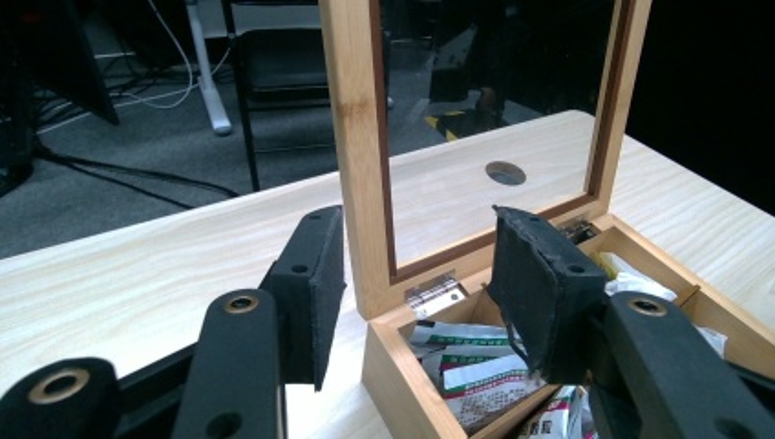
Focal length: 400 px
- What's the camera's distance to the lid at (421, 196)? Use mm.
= 229
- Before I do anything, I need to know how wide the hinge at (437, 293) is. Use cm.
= 1.8
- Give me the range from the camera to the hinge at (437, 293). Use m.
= 0.247
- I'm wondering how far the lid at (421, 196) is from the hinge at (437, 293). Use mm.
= 63
